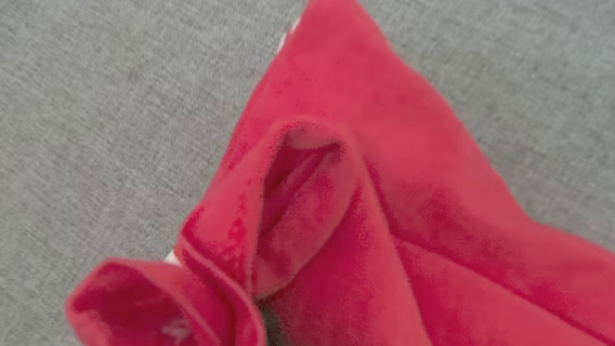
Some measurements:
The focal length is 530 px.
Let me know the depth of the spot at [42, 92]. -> 14.6 centimeters, roughly.
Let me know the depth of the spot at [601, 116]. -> 13.8 centimeters, roughly.
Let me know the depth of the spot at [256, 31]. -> 14.7 centimeters, roughly.
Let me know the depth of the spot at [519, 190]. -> 13.0 centimeters, roughly.
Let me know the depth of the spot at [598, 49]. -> 14.3 centimeters, roughly.
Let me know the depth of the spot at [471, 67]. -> 14.2 centimeters, roughly.
